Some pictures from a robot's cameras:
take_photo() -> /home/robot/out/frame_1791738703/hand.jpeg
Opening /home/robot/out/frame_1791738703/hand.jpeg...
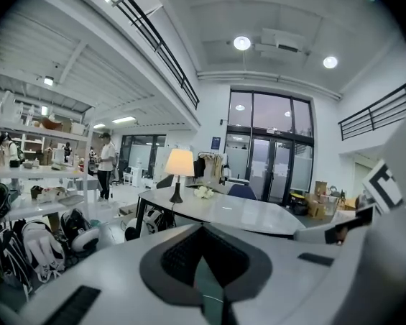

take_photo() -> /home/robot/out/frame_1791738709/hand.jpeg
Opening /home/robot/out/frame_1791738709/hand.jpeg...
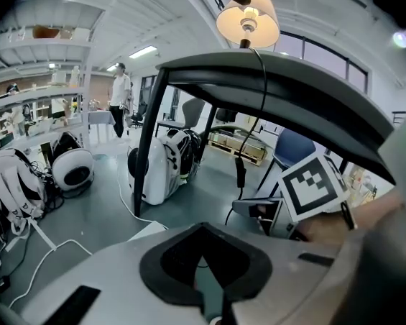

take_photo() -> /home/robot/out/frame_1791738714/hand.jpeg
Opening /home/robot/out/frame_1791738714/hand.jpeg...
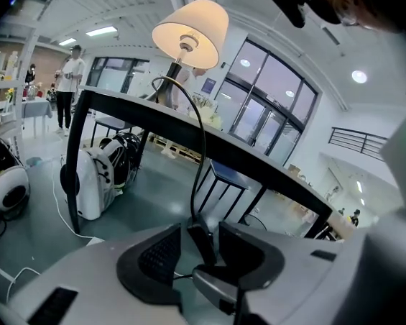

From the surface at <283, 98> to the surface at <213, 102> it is 2.66m.
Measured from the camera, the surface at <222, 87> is 3.11m away.
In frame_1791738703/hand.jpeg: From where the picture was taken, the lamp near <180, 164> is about 0.68m away.
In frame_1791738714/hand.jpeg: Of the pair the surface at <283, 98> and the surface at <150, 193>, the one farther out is the surface at <283, 98>.
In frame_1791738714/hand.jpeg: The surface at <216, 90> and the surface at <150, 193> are 3.28m apart.
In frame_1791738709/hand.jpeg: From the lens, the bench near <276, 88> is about 0.20m away.
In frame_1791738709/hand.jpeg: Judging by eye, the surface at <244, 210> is 0.19m from the camera.
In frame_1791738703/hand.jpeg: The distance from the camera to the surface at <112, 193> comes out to 2.58m.
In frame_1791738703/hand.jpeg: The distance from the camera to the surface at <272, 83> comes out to 3.48m.
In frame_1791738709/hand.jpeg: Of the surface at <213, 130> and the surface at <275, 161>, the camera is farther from the surface at <213, 130>.
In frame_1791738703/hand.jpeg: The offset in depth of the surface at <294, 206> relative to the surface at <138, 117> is -0.82m.
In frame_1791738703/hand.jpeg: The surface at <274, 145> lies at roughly 3.63m from the camera.
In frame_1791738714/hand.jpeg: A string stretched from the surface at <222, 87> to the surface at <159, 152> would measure 2.91m.
